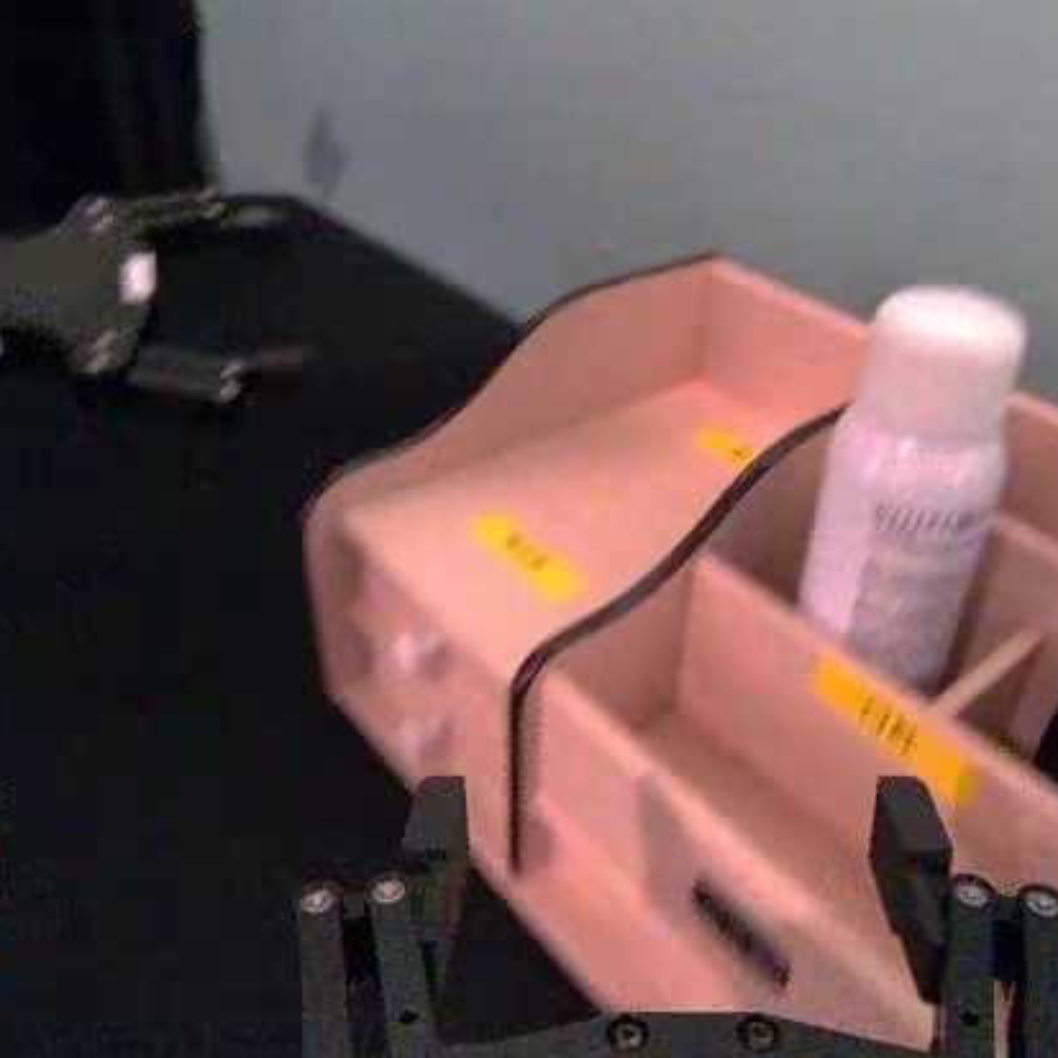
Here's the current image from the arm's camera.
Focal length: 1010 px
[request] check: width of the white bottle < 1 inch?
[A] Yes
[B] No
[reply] [B] No
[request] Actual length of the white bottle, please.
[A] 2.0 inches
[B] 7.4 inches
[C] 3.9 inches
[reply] [C] 3.9 inches
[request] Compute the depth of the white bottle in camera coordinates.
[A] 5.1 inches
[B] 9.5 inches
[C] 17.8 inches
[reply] [B] 9.5 inches
